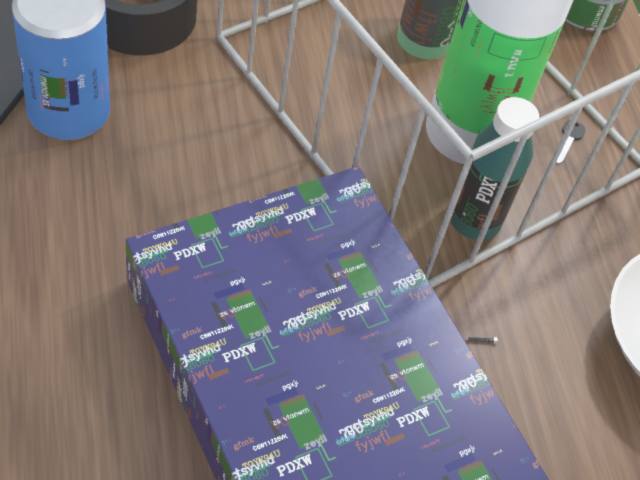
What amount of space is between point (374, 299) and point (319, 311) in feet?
0.133

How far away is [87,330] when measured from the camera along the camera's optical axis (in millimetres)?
795

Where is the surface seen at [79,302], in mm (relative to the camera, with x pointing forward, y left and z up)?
(807, 174, -45)

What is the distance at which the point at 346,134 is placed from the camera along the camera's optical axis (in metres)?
0.928

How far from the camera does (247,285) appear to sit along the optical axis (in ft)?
2.513

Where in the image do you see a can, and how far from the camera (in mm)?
(64, 65), 814 mm

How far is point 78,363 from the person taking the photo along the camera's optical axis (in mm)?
780

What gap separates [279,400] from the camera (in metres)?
0.720

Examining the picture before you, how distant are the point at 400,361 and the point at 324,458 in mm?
89

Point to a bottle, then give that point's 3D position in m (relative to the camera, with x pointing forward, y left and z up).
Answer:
[494,171], at (0.813, -0.127, 0.050)

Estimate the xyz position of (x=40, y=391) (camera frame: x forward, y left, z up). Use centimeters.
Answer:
(76.4, 19.2, -10.4)

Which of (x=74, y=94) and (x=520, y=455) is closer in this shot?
(x=520, y=455)

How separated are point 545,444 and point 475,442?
9.2 centimetres

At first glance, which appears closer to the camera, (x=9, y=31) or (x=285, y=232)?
(x=285, y=232)

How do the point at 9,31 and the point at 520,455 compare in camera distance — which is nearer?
the point at 520,455

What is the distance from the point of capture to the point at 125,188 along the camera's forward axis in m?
0.869

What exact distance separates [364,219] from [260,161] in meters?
0.131

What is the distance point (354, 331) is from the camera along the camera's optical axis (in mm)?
756

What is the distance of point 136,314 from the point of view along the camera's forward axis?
31.79 inches
